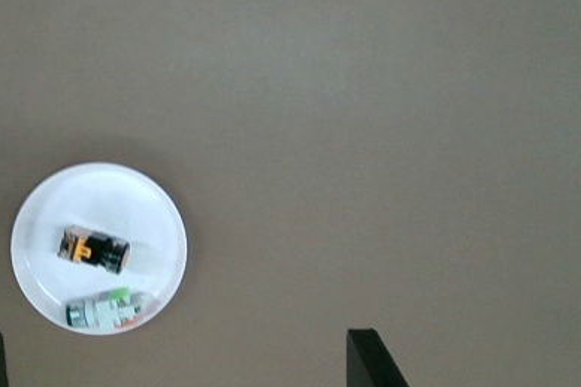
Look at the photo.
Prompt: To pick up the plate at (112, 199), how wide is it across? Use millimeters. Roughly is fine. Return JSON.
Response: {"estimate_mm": 182}

